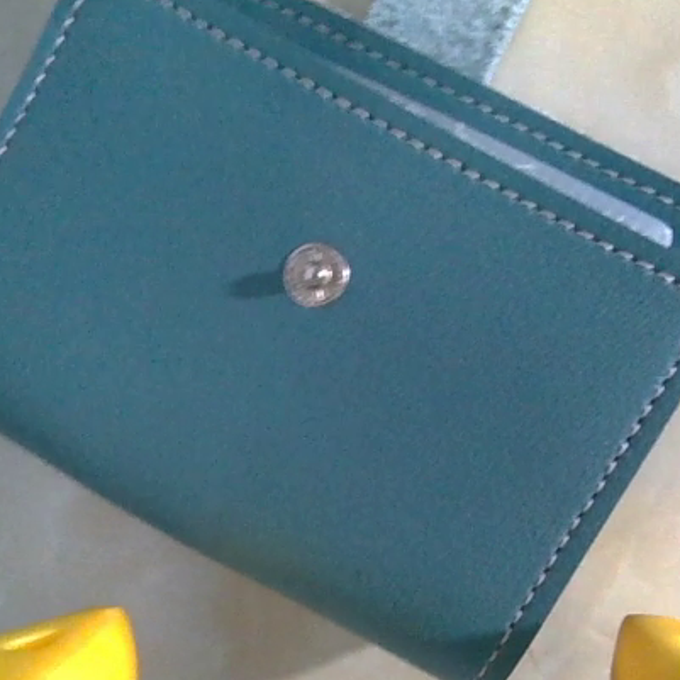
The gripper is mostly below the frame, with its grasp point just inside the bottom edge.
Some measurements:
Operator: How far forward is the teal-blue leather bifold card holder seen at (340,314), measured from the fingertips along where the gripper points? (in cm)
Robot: 2.0 centimetres
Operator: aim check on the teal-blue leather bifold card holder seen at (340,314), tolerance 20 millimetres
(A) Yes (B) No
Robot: (B) No
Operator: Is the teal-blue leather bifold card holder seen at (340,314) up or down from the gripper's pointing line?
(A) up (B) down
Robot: (A) up
